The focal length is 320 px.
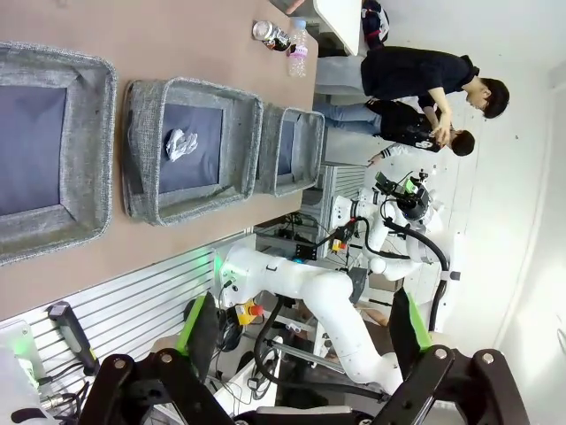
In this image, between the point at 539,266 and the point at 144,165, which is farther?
the point at 539,266

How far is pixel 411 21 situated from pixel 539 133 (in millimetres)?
1733

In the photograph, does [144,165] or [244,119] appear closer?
[144,165]

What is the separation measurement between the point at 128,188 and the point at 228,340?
0.79m

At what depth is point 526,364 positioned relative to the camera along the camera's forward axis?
2137 mm

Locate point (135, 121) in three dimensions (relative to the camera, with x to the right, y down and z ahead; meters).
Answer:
(-0.213, -0.136, 0.406)

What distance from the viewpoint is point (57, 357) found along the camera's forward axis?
48.2 cm

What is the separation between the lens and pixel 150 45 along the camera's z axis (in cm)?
43.6

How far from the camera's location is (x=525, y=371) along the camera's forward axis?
2.10 m

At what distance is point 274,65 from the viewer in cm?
78.7

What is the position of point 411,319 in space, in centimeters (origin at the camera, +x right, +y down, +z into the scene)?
(4.7, 3.8, 11.0)

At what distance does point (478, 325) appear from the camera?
3074 mm

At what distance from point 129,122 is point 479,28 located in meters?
3.29

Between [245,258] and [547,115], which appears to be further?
[547,115]

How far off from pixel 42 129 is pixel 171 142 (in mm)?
224

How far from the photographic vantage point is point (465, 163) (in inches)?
116.69

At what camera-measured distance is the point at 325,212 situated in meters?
2.06

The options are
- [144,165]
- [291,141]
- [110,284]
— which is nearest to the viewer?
[144,165]

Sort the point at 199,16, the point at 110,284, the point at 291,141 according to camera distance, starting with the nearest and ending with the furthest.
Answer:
the point at 199,16
the point at 110,284
the point at 291,141

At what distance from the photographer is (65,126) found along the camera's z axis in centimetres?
33.7

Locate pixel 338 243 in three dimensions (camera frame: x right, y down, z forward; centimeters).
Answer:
(35.7, 17.5, 218.1)

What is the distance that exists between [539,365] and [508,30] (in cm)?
308.6

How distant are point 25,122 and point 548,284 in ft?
11.22
